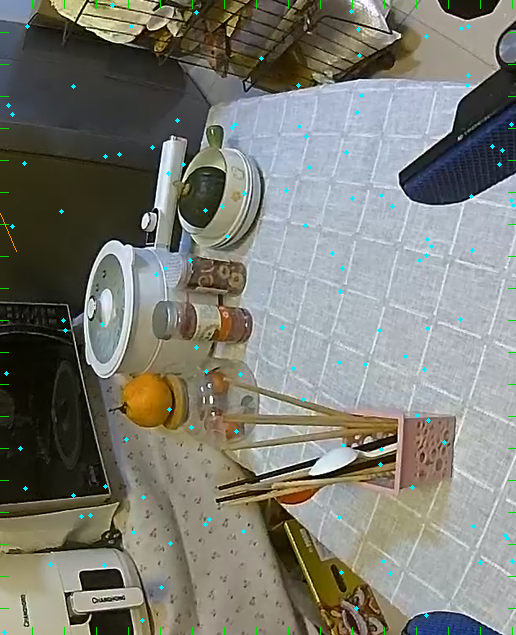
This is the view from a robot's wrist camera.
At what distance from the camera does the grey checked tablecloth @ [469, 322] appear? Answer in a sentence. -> I'd estimate 49.7 cm.
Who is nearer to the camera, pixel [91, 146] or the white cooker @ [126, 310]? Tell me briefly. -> the white cooker @ [126, 310]
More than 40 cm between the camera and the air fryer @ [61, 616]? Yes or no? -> yes
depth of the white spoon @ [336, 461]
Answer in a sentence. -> It's about 45.2 cm away.
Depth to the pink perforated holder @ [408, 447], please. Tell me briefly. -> Roughly 44.6 cm from the viewpoint.
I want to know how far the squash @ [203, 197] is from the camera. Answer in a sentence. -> It's about 77.0 cm away.
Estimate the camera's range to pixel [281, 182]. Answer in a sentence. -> The depth is 77.2 cm.
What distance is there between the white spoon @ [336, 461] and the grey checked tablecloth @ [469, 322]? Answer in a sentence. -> I get 20.4 cm.
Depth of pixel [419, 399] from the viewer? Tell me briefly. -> Maybe 53.9 cm.
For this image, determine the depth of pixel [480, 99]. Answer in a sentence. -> Pixel [480, 99] sits about 8.1 cm away.
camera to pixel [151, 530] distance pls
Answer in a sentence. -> The camera is 80.7 cm from pixel [151, 530].
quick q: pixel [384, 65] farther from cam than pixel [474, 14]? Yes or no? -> yes
